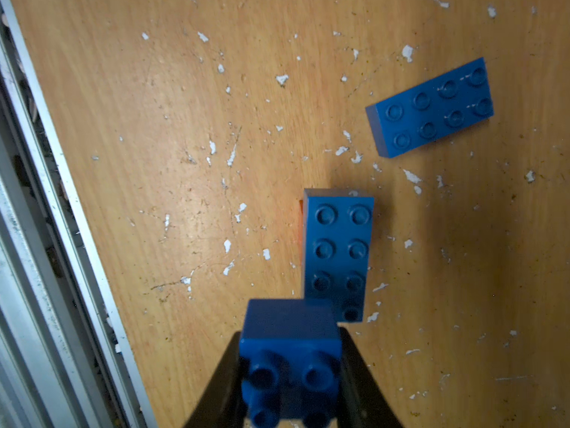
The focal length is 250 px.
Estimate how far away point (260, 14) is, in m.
0.151
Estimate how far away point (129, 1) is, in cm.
15.0
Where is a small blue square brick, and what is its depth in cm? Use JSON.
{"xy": [290, 342], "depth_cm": 7.3}
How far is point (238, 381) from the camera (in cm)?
7.0
